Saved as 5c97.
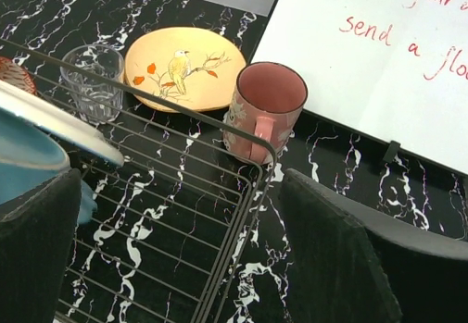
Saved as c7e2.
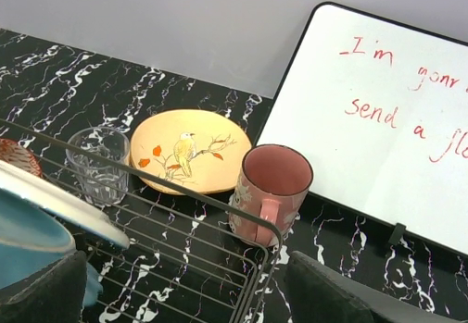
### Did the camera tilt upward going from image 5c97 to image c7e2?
yes

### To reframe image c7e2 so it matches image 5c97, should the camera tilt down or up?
down

